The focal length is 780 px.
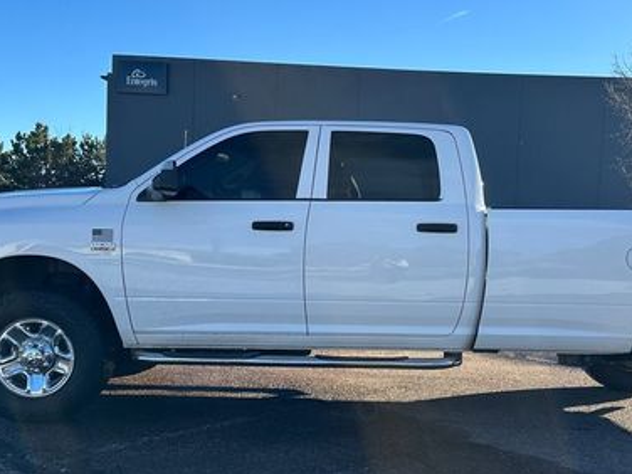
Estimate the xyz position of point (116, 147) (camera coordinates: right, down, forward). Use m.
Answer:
(-7.38, -3.34, 30.10)

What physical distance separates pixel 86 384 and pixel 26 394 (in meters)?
0.43

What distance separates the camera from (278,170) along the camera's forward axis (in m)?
5.62

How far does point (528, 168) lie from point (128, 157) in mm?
15362

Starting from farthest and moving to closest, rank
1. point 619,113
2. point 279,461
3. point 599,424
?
point 619,113 → point 599,424 → point 279,461

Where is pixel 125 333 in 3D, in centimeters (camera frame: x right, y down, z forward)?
(-134, 69, 565)

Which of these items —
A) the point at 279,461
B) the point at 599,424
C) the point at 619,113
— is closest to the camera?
the point at 279,461

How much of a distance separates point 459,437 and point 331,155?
220cm

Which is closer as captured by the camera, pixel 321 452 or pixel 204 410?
pixel 321 452

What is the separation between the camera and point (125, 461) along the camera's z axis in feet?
16.0

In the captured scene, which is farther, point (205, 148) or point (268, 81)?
point (268, 81)

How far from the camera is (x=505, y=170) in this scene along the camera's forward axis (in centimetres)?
3025

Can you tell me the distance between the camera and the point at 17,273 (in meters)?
5.84

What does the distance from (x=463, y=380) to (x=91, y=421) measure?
11.5ft

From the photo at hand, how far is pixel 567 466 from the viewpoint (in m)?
4.72

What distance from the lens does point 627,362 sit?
587 cm

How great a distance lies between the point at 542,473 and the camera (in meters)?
4.59

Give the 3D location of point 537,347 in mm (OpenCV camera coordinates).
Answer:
(1559, 776, 5336)

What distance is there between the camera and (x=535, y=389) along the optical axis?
7179 millimetres

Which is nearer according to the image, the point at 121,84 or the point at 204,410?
the point at 204,410

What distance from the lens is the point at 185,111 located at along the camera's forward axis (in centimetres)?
3000

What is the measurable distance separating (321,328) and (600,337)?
1.97 metres

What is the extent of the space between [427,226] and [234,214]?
134cm
